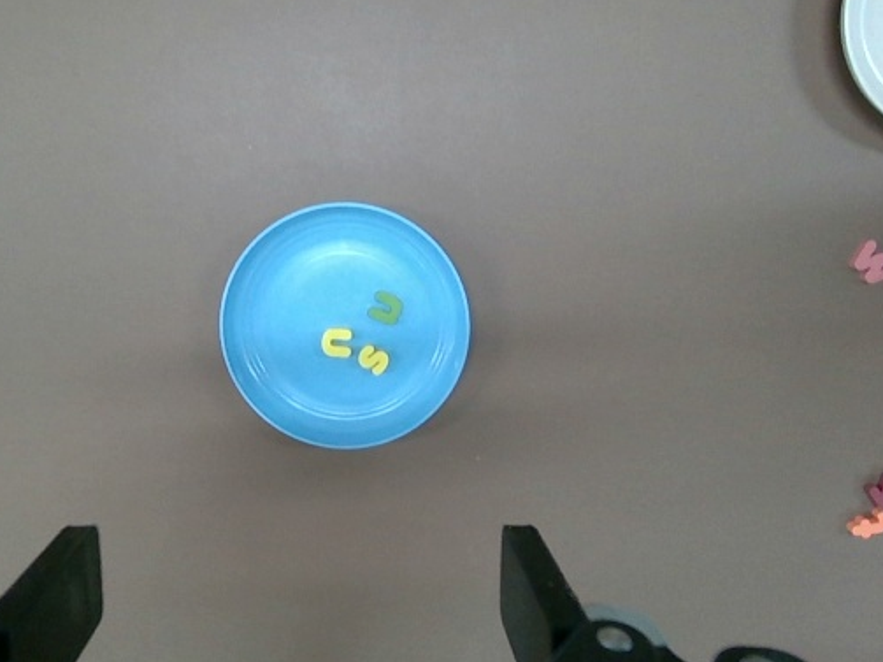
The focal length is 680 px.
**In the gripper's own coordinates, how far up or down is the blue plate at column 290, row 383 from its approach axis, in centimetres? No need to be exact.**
5 cm down

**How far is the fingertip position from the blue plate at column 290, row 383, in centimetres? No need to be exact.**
40 cm

